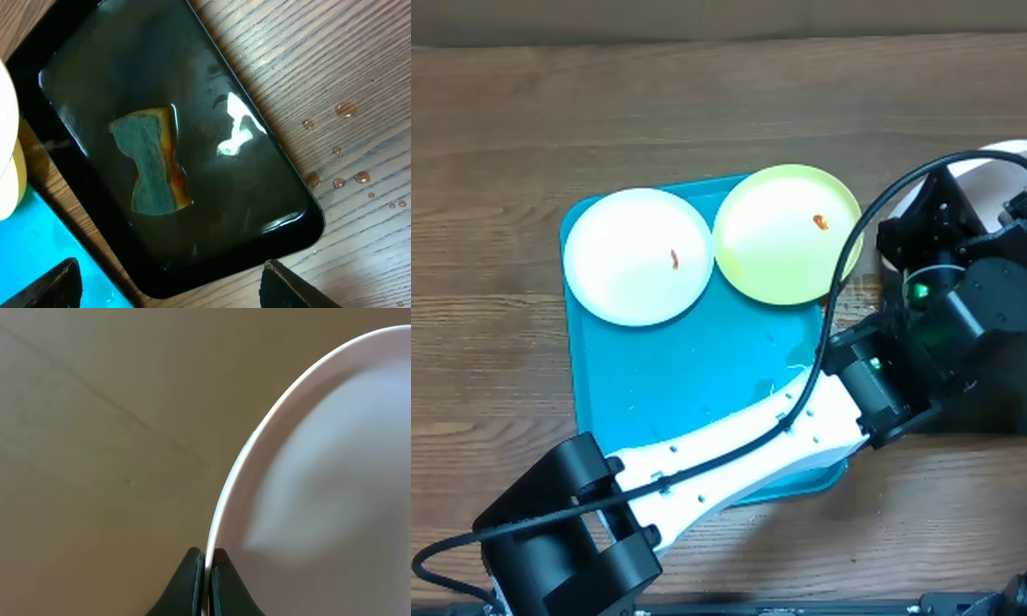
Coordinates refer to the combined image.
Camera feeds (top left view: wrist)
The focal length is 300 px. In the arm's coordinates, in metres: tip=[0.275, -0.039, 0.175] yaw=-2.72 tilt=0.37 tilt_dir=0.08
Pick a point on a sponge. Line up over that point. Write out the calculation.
Sponge: at (152, 162)
Going straight down, the gripper lands at: (243, 146)
Gap right in the picture ≈ -0.075 m
Gap up in the picture ≈ -0.017 m
Picture right, in the arm's axes = (cos(yaw), sin(yaw)) = (cos(-2.72), sin(-2.72)) = (-0.912, -0.409)
Picture up, in the arm's axes = (-sin(yaw), cos(yaw)) = (0.409, -0.912)
Move = gap right × picture right + gap up × picture up = -0.075 × (-0.912, -0.409) + (-0.017) × (0.409, -0.912) = (0.061, 0.046) m
New position = tip + move = (0.275, -0.039) + (0.061, 0.046) = (0.336, 0.007) m
Length of the move = √(0.061² + 0.046²) = 0.076 m
Lined up already (within 0.02 m)? 0.076 ≥ 0.02, so no
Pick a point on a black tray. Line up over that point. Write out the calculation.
Black tray: at (247, 231)
Going straight down, the gripper lands at: (243, 146)
Gap right in the picture ≈ 0.010 m
Gap up in the picture ≈ -0.079 m
Picture right, in the arm's axes = (cos(yaw), sin(yaw)) = (cos(-2.72), sin(-2.72)) = (-0.912, -0.409)
Picture up, in the arm's axes = (-sin(yaw), cos(yaw)) = (0.409, -0.912)
Move = gap right × picture right + gap up × picture up = 0.010 × (-0.912, -0.409) + (-0.079) × (0.409, -0.912) = (-0.041, 0.068) m
New position = tip + move = (0.275, -0.039) + (-0.041, 0.068) = (0.234, 0.029) m
Length of the move = √((-0.041)² + 0.068²) = 0.079 m
Lined up already (within 0.02 m)? 0.079 ≥ 0.02, so no
